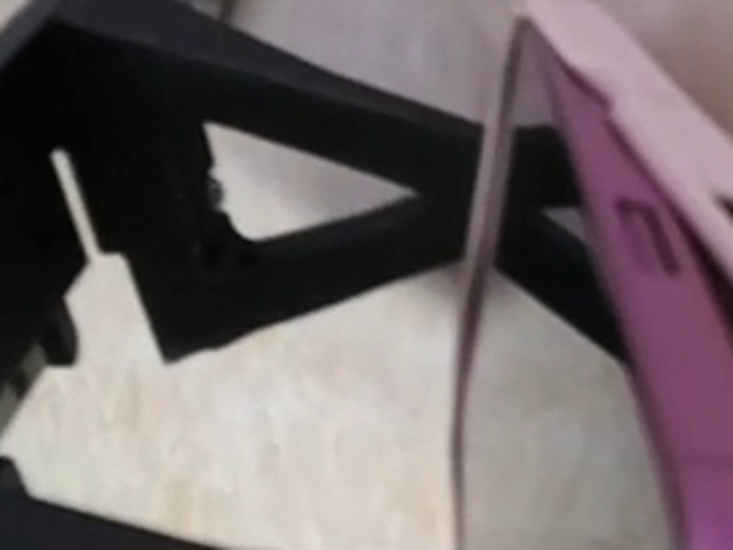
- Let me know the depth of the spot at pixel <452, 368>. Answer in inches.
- 9.3 inches.
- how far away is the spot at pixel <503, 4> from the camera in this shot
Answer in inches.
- 8.7 inches.
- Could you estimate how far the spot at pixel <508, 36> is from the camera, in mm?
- 219 millimeters.
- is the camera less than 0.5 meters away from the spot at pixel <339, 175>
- Yes.
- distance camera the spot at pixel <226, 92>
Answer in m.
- 0.214 meters.
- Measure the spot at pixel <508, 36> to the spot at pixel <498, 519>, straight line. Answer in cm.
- 8.0 centimeters.
